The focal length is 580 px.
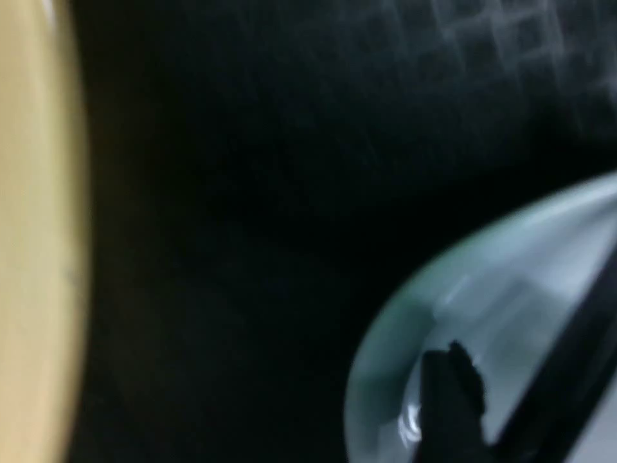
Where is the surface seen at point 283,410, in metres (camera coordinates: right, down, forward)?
(-0.007, 0.049, 0.159)

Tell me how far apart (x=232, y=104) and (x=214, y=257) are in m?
0.038

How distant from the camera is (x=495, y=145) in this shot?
13.6cm

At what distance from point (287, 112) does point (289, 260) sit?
0.037m

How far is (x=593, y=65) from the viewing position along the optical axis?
13.0cm

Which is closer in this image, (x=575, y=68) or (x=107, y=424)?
(x=575, y=68)

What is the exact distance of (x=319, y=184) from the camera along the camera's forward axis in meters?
0.143

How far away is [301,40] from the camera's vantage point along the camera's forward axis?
0.441 ft

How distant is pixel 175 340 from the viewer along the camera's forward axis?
15.6 cm

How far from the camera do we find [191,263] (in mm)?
150

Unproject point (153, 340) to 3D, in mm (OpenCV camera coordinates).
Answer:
(-41, 29, 157)

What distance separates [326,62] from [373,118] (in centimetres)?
1.6

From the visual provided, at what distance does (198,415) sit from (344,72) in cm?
9.9

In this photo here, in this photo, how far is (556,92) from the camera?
0.132 m

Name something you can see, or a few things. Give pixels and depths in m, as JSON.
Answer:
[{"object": "black textured tray", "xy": [240, 192], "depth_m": 0.145}]

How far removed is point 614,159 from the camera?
134mm
